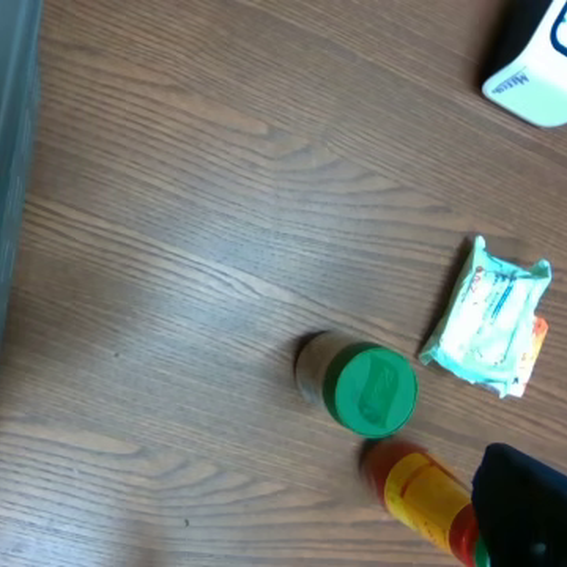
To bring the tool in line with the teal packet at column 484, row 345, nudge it right.
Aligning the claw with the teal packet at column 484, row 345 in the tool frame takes 0.22 m right and 0.17 m down.
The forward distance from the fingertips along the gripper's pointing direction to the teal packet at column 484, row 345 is 0.30 m.
